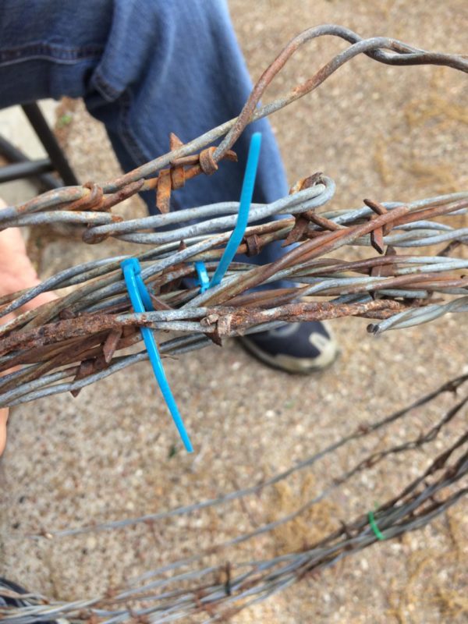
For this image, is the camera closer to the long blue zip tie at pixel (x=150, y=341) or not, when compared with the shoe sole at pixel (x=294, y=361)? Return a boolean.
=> true
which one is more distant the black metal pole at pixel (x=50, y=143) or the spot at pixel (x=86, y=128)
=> Between the black metal pole at pixel (x=50, y=143) and the spot at pixel (x=86, y=128), the greater distance from the camera belongs to the spot at pixel (x=86, y=128).
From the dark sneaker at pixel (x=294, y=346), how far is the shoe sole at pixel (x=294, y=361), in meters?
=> The actual distance between the dark sneaker at pixel (x=294, y=346) and the shoe sole at pixel (x=294, y=361) is close to 0.026m.
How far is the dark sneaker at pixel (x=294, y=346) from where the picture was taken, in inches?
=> Seen from the camera, the dark sneaker at pixel (x=294, y=346) lies at a depth of 46.2in.
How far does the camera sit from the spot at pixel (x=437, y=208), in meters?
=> The camera sees the spot at pixel (x=437, y=208) at a depth of 0.690m.
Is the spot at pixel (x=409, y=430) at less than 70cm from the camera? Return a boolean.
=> false
